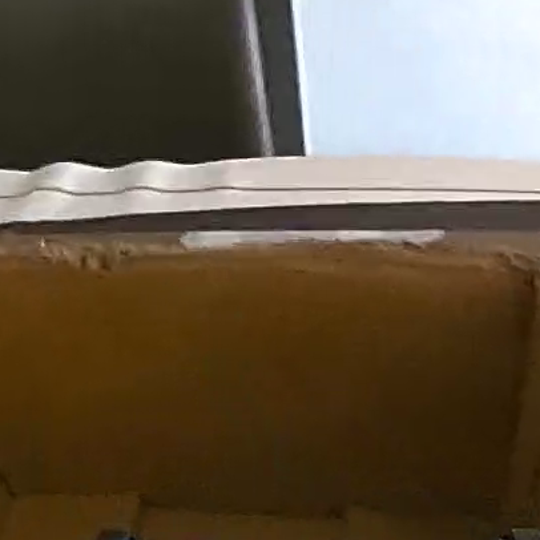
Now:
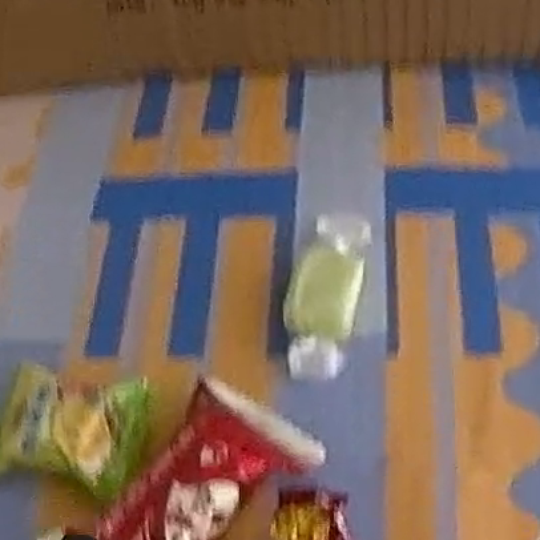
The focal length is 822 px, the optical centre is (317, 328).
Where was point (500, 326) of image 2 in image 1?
out of view
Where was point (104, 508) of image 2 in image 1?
out of view
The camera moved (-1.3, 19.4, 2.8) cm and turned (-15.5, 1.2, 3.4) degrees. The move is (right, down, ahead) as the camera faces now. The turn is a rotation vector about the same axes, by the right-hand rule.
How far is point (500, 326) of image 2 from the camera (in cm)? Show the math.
Match in image 1: out of view, so can't triangulate
Depth ≈ 20.6 cm
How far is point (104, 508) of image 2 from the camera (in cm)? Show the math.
Match in image 1: out of view, so can't triangulate
Depth ≈ 18.9 cm
